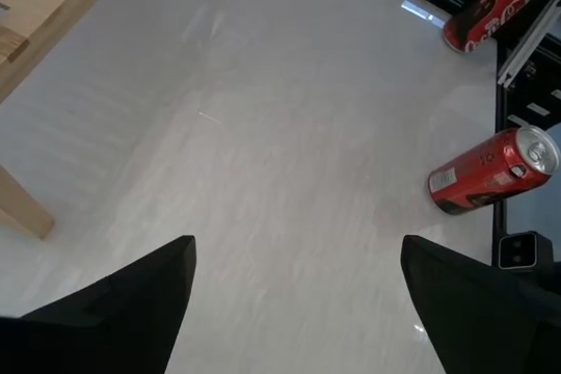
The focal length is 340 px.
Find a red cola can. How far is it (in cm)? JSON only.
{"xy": [512, 162], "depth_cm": 32.2}
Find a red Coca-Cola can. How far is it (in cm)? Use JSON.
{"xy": [473, 25], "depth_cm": 51.0}
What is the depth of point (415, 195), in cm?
42.0
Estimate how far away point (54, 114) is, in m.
0.327
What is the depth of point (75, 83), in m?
0.345
